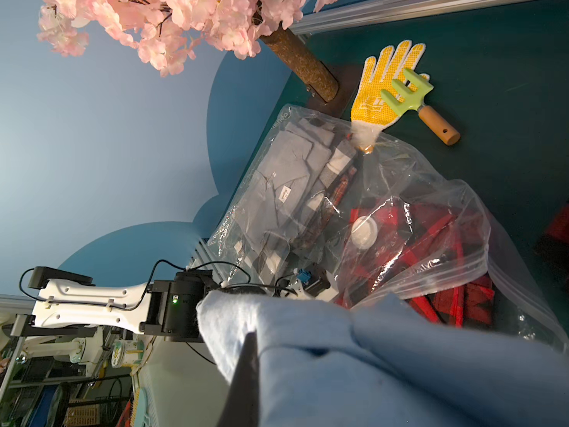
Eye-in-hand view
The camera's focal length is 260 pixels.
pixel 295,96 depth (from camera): 0.813 metres
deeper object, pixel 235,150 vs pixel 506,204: pixel 235,150
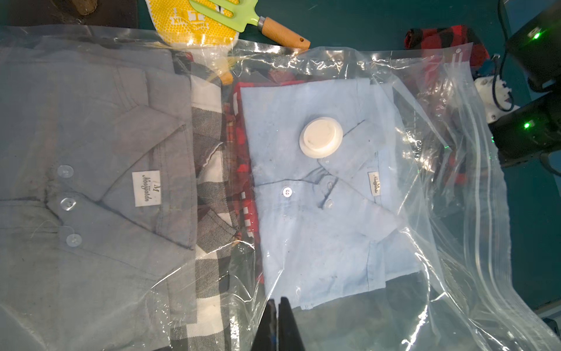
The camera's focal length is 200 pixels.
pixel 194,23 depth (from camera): 0.282 metres
